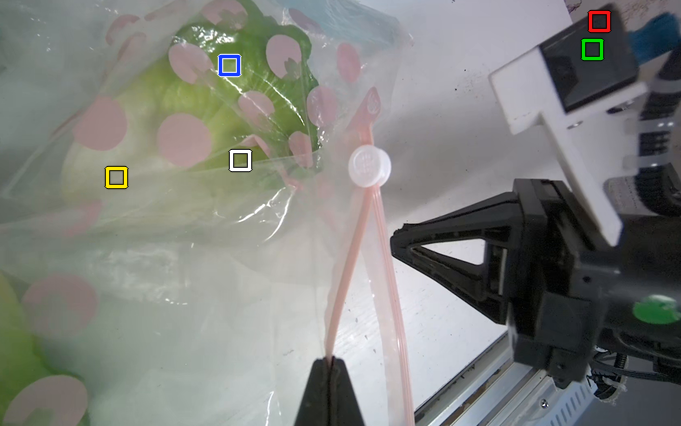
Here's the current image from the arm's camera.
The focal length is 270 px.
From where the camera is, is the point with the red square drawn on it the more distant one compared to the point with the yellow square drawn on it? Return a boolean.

false

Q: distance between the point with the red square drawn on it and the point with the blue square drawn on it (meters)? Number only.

0.173

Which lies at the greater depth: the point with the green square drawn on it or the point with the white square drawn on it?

point with the white square drawn on it

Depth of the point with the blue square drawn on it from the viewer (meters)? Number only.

0.156

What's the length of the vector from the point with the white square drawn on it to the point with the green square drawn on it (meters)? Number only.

0.174

